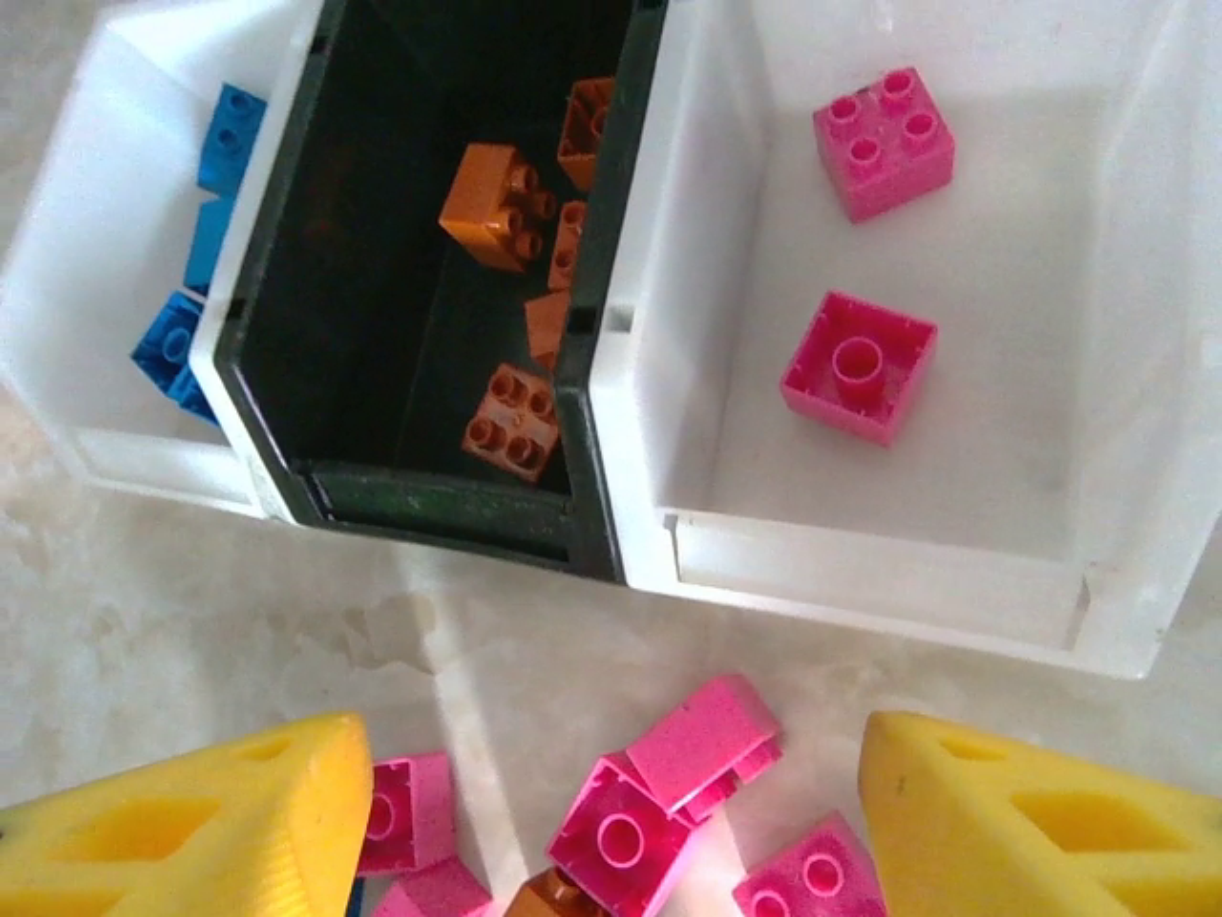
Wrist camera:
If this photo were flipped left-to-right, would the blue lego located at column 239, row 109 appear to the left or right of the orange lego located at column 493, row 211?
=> Right
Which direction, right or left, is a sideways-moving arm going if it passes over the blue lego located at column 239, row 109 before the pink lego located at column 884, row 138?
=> Right
